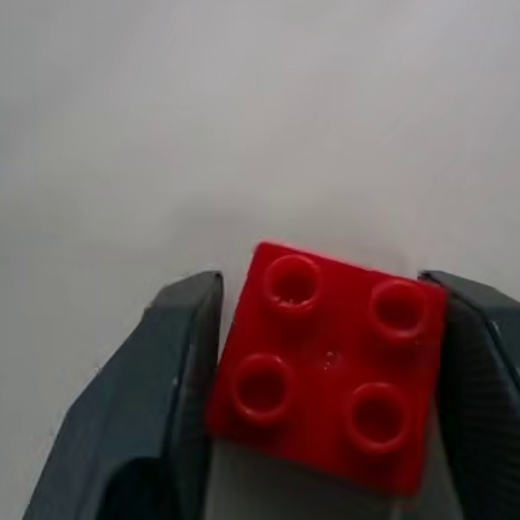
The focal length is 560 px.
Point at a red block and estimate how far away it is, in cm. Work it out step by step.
Position in the image: (329, 361)
Opposite edges: (227, 342), (433, 394)
Span in the image = √((433 - 227)² + (394 - 342)²) = 212 px
Real span ≈ 3.2 cm
Depth = focal length · real span / span in the image = 560 · 3.2 / 212 = 8.5 cm
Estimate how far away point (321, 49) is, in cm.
13.9
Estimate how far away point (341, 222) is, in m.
0.113
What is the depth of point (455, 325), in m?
0.087
